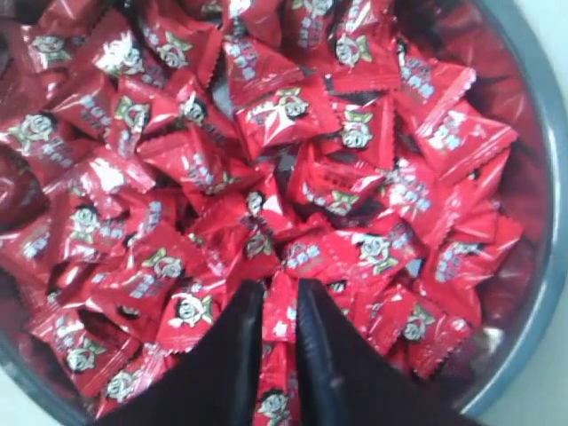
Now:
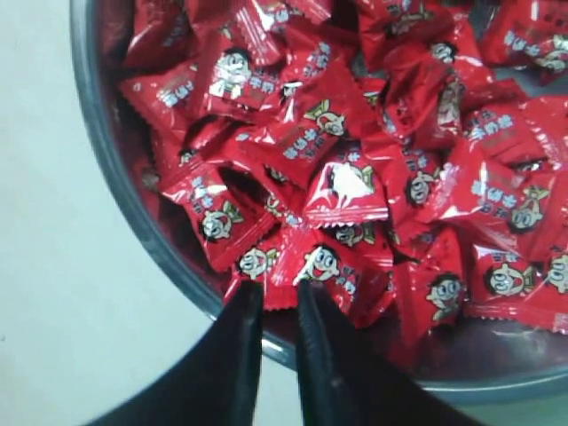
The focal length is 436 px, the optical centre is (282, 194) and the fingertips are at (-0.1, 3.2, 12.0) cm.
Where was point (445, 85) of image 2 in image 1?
[249, 238]
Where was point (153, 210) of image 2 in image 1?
[22, 350]
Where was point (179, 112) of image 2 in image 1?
[40, 259]
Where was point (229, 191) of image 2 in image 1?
[87, 329]
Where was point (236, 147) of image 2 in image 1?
[90, 291]
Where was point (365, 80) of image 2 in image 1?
[191, 231]
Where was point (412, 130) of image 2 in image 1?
[230, 273]
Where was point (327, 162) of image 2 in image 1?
[174, 294]
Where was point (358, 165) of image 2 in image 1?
[199, 296]
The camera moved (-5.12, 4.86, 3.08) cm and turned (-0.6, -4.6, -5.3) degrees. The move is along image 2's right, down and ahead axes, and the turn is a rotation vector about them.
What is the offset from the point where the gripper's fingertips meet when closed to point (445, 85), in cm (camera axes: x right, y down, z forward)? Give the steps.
Match in image 1: (249, 238)
Lens distortion: small
With the camera's turn undone = (249, 238) rotated by (0.6, 4.6, 5.3) degrees = (280, 232)
Parallax in x = 280 − 445 = -165 px
Pixels from centre = 280 − 282 = -2 px
Depth = (focal length × move right − pixels from centre × move ahead) / parallax = (436 × (-5.12) − (-2) × 3.08) / (-165) = (-2232.32 − (-6.16)) / (-165) = -2226.16 / (-165) = 13.5 cm
Right of the camera = (x − centre x) × depth / focal length = (445 − 282) × 13.5 / 436 = 5.0 cm
Down from the camera = (y − centre y) × depth / focal length = (85 − 194) × 13.5 / 436 = -3.4 cm
From the fingertips = (right, down, depth) − fingertips = (5.0, -3.4, 13.5) − (-0.1, 3.2, 12.0) = (5.1, -6.6, 1.5) cm
Between the fingers? no
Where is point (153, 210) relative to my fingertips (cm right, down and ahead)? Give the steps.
Match in image 1: (22, 350)
Lens distortion: small
With the camera's turn undone = (22, 350) rotated by (0.6, 4.6, 5.3) degrees = (56, 316)
Parallax in y = 316 − 210 = 106 px
Pixels from centre = 316 − 194 = 122 px
Depth = (focal length × move down − pixels from centre × move ahead) / parallax = (436 × 4.86 − 122 × 3.08) / 106 = (2118.96 − 375.76) / 106 = 1743.2 / 106 = 16.4 cm
Right of the camera = (x − centre x) × depth / focal length = (153 − 282) × 16.4 / 436 = -4.9 cm
Down from the camera = (y − centre y) × depth / focal length = (210 − 194) × 16.4 / 436 = 0.6 cm
From the fingertips = (right, down, depth) − fingertips = (-4.9, 0.6, 16.4) − (-0.1, 3.2, 12.0) = (-4.8, -2.6, 4.4) cm
Between the fingers? no
